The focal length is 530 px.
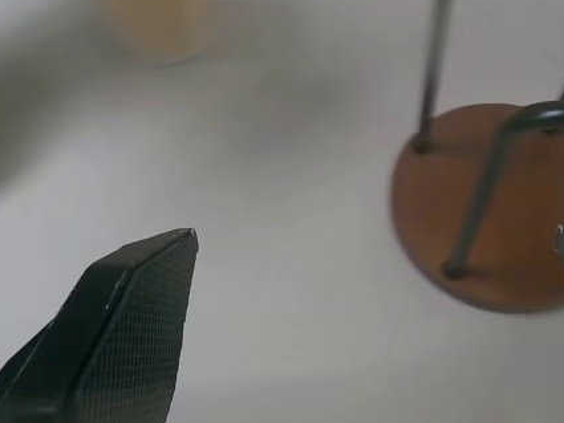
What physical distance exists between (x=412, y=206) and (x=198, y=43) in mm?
156

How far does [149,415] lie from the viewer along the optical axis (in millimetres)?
78

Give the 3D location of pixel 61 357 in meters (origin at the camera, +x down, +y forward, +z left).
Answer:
(0.017, 0.064, 0.026)

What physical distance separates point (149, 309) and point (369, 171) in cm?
18.9

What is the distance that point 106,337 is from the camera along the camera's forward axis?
2.62 inches

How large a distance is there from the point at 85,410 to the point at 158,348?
0.071ft

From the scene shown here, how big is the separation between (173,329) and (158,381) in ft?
0.03

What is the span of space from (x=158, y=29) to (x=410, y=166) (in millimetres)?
152

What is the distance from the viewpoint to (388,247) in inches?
9.33

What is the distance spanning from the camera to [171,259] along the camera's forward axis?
90 mm

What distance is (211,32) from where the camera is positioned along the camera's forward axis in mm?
310

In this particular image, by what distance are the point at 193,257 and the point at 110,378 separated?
0.04 m

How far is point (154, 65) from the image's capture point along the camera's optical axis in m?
0.30

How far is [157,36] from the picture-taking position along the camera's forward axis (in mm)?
286

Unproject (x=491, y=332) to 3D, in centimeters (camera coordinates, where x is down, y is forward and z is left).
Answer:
(5.1, 21.3, -8.8)

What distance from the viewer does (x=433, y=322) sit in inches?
8.62

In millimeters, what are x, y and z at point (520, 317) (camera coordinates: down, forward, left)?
(45, 213, -101)

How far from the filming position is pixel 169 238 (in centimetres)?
9.8

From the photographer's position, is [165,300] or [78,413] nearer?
[78,413]
